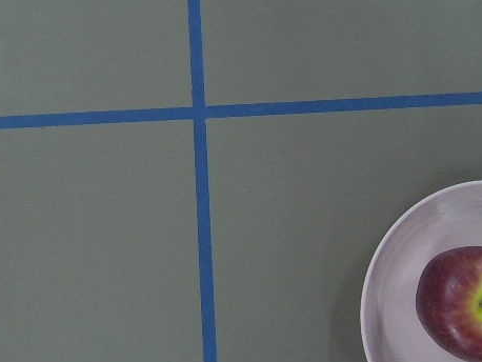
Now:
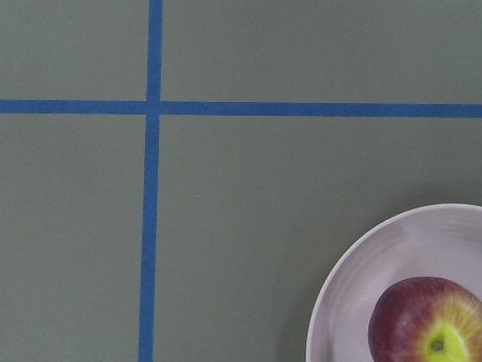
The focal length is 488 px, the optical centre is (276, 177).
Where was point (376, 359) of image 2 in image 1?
[426, 323]
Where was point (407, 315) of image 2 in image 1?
[455, 278]
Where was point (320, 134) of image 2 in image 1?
[354, 126]
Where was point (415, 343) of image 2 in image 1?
[464, 303]
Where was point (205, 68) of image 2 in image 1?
[245, 73]
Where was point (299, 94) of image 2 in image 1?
[332, 91]
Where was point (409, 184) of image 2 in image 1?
[440, 166]
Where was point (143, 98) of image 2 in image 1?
[189, 104]
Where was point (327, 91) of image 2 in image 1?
[358, 86]
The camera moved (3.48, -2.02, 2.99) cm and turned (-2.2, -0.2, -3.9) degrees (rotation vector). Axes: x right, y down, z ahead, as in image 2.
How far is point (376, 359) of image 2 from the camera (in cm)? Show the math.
Match in image 1: (426, 323)
Lens distortion: small
Without the rotation = (426, 323) rotated by (2.2, 0.2, 3.9) degrees = (417, 313)
Shift in y = 313 - 359 = -46 px
Pixels from centre = 313 - 177 = 136 px
Depth = (focal length · move down - pixels from centre · move ahead) / shift = (488 · (-2.02) - 136 · 2.99) / (-46) = (-985.76 - 406.64) / (-46) = -1392.4 / (-46) = 30.3 cm
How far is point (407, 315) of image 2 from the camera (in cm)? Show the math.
Match in image 1: (455, 278)
Lens distortion: small
Without the rotation = (455, 278) rotated by (2.2, 0.2, 3.9) degrees = (449, 271)
Shift in y = 271 - 315 = -44 px
Pixels from centre = 271 - 177 = 94 px
Depth = (focal length · move down - pixels from centre · move ahead) / shift = (488 · (-2.02) - 94 · 2.99) / (-44) = (-985.76 - 281.06) / (-44) = -1266.82 / (-44) = 28.8 cm
